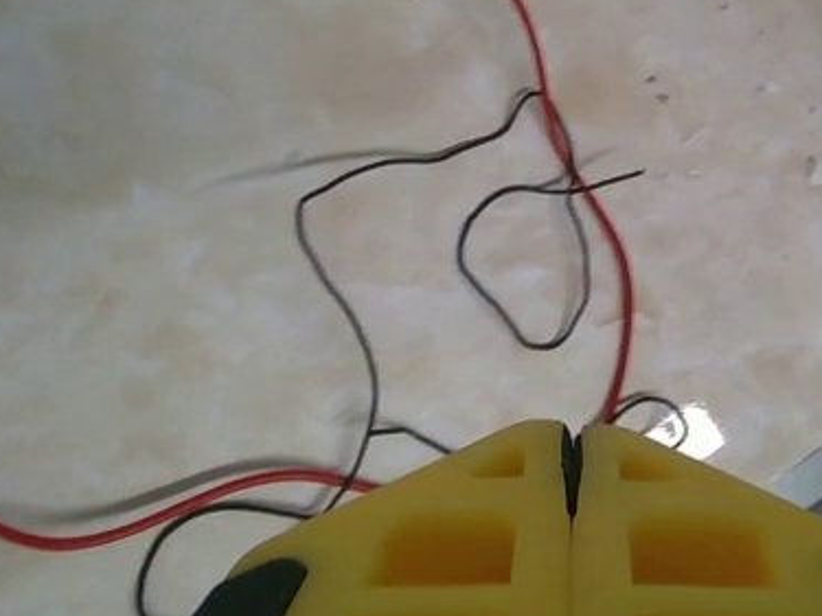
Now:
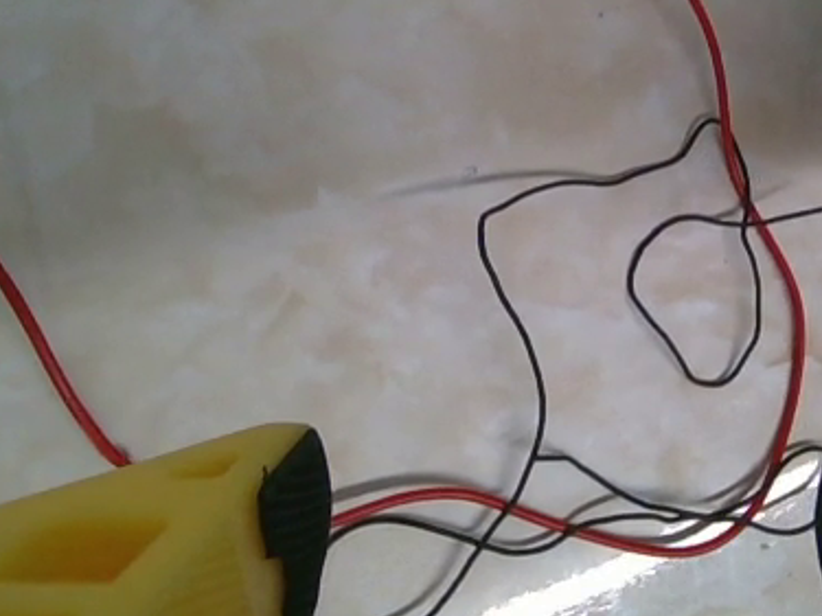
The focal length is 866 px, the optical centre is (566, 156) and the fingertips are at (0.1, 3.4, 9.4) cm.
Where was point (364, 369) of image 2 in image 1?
[190, 361]
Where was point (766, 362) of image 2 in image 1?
[597, 322]
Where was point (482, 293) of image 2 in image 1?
[308, 277]
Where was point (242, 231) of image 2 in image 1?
[49, 232]
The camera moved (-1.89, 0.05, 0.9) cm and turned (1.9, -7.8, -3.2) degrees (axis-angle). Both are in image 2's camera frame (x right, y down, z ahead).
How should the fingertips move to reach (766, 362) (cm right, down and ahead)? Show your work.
In image 1: (597, 322)
Lens distortion: small
With the camera's turn undone = (597, 322) rotated by (-1.9, 7.8, 3.2) degrees = (707, 359)
Parallax in x = 707 − 766 = -59 px
Pixels from centre = 707 − 566 = 141 px
Depth = (focal length × move right − pixels from centre × move ahead) / parallax = (866 × (-1.89) − 141 × 0.9) / (-59) = (-1636.74 − 126.9) / (-59) = -1763.64 / (-59) = 29.9 cm
Right of the camera = (x − centre x) × depth / focal length = (766 − 566) × 29.9 / 866 = 6.9 cm
Down from the camera = (y − centre y) × depth / focal length = (362 − 156) × 29.9 / 866 = 7.1 cm
Offset = (right, down, depth) − fingertips = (6.9, 7.1, 29.9) − (0.1, 3.4, 9.4) = (6.8, 3.7, 20.5) cm
If I closed now, would that point be between the fingertips? no
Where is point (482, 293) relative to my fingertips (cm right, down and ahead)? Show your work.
In image 1: (308, 277)
Lens distortion: small
With the camera's turn undone = (308, 277) rotated by (-1.9, 7.8, 3.2) degrees = (424, 291)
Parallax in x = 424 − 482 = -58 px
Pixels from centre = 424 − 566 = -142 px
Depth = (focal length × move right − pixels from centre × move ahead) / parallax = (866 × (-1.89) − (-142) × 0.9) / (-58) = (-1636.74 − (-127.8)) / (-58) = -1508.94 / (-58) = 26.0 cm
Right of the camera = (x − centre x) × depth / focal length = (482 − 566) × 26.0 / 866 = -2.5 cm
Down from the camera = (y − centre y) × depth / focal length = (293 − 156) × 26.0 / 866 = 4.1 cm
Offset = (right, down, depth) − fingertips = (-2.5, 4.1, 26.0) − (0.1, 3.4, 9.4) = (-2.6, 0.7, 16.6) cm
If I closed now, would that point be between the fingertips? no
